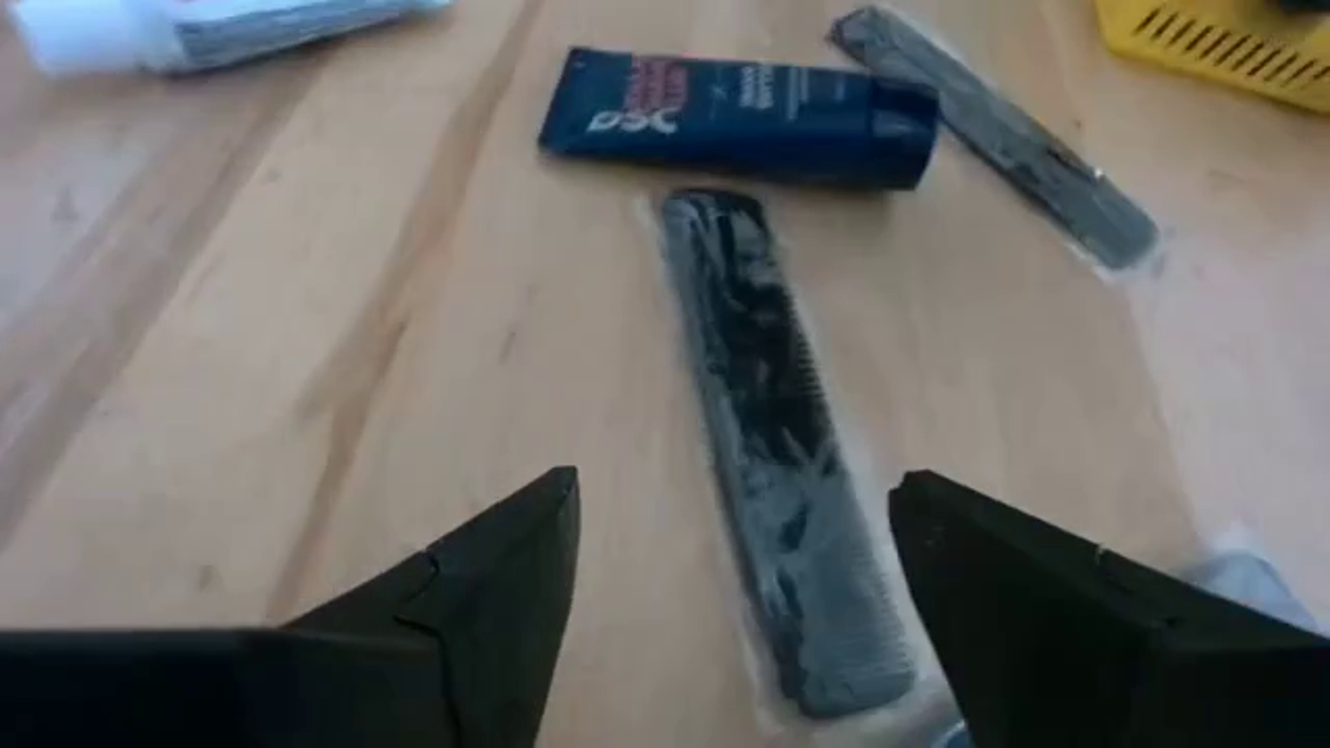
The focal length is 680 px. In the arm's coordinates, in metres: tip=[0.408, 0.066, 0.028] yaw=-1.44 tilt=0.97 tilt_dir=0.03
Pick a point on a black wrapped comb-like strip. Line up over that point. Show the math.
Black wrapped comb-like strip: at (767, 497)
Where the gripper would land: (698, 558)
Gap right in the image ~ 0.015 m
Gap up in the image ~ 0.013 m
Image right, in the arm's axes = (cos(yaw), sin(yaw)) = (cos(-1.44), sin(-1.44)) = (0.130, -0.991)
Image up, in the arm's axes = (-sin(yaw), cos(yaw)) = (0.991, 0.130)
Move = gap right * image right + gap up * image up = 0.015 * (0.130, -0.991) + 0.013 * (0.991, 0.130) = (0.015, -0.013) m
Goal = tip + move = (0.408, 0.066) + (0.015, -0.013) = (0.423, 0.053) m
Distance to move = sqrt(0.015**2 + (-0.013)**2) = 0.01985 m
Lined up before moving (within 0.02 m)? 0.01985 < 0.02, so yes
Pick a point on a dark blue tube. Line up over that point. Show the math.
Dark blue tube: at (726, 117)
Where the gripper would land: (698, 558)
Gap right in the image ~ 0.005 m
Gap up in the image ~ 0.108 m
Image right, in the arm's axes = (cos(yaw), sin(yaw)) = (cos(-1.44), sin(-1.44)) = (0.130, -0.991)
Image up, in the arm's axes = (-sin(yaw), cos(yaw)) = (0.991, 0.130)
Move = gap right * image right + gap up * image up = 0.005 * (0.130, -0.991) + 0.108 * (0.991, 0.130) = (0.108, 0.009) m
Goal = tip + move = (0.408, 0.066) + (0.108, 0.009) = (0.516, 0.075) m
Distance to move = sqrt(0.108**2 + 0.009**2) = 0.108 m
Lined up before moving (within 0.02 m)? 0.108 >= 0.02, so no
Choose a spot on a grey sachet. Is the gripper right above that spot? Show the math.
Grey sachet: at (998, 136)
Where the gripper would land: (698, 558)
Gap right in the image ~ 0.102 m
Gap up in the image ~ 0.146 m
Image right, in the arm's axes = (cos(yaw), sin(yaw)) = (cos(-1.44), sin(-1.44)) = (0.130, -0.991)
Image up, in the arm's axes = (-sin(yaw), cos(yaw)) = (0.991, 0.130)
Move = gap right * image right + gap up * image up = 0.102 * (0.130, -0.991) + 0.146 * (0.991, 0.130) = (0.158, -0.082) m
Goal = tip + move = (0.408, 0.066) + (0.158, -0.082) = (0.566, -0.016) m
Distance to move = sqrt(0.158**2 + (-0.082)**2) = 0.178 m
Lined up (within 0.02 m)? 0.178 >= 0.02, so no
